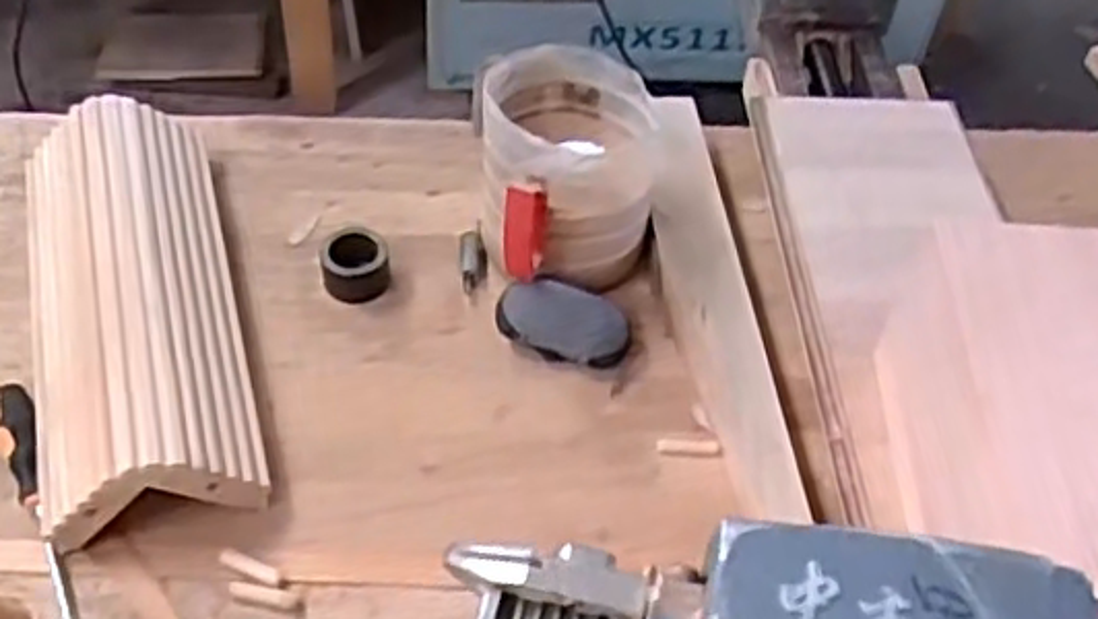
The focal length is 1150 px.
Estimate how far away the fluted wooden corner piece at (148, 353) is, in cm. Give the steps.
Endpoints: (93, 96), (171, 493)
Physical span ≈ 26.6 cm
Span in the image = sqrt((171 - 93)^2 + (493 - 96)^2) = 405 px
Distance from the camera = focal length * physical span / span in the image = 1150 * 26.6 / 405 = 75.5 cm
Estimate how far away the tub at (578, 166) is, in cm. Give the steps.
Endpoints: (569, 45), (569, 281)
Physical span ≈ 16.6 cm
Span in the image = 281 - 45 = 236 px
Distance from the camera = focal length * physical span / span in the image = 1150 * 16.6 / 236 = 80.9 cm
